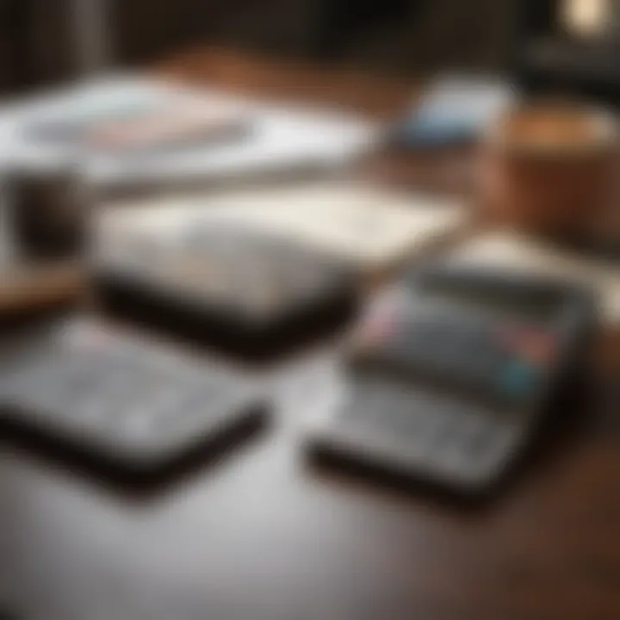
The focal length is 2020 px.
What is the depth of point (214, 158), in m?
1.259
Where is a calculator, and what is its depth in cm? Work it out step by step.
Pixel: (455, 374)
Edges: (315, 454), (586, 291)
Apparent span = sqrt((586 - 315)^2 + (454 - 291)^2) = 316 px
Real span ≈ 14.2 cm
Depth = focal length * real span / apparent span = 2020 * 14.2 / 316 = 90.8 cm
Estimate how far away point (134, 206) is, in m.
1.176
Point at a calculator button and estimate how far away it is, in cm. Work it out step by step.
Pixel: (518, 379)
Edges: (501, 391), (535, 368)
Apparent span = sqrt((535 - 501)^2 + (391 - 368)^2) = 41 px
Real span ≈ 1.8 cm
Depth = focal length * real span / apparent span = 2020 * 1.8 / 41 = 88.7 cm
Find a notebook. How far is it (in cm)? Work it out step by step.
Pixel: (305, 220)
Edges: (103, 212), (465, 225)
Apparent span = sqrt((465 - 103)^2 + (225 - 212)^2) = 362 px
Real span ≈ 20.5 cm
Depth = focal length * real span / apparent span = 2020 * 20.5 / 362 = 114.4 cm
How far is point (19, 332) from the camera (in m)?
0.997
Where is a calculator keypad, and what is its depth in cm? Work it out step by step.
Pixel: (459, 349)
Edges: (361, 325), (545, 371)
Apparent span = sqrt((545 - 361)^2 + (371 - 325)^2) = 190 px
Real span ≈ 8.6 cm
Depth = focal length * real span / apparent span = 2020 * 8.6 / 190 = 91.4 cm
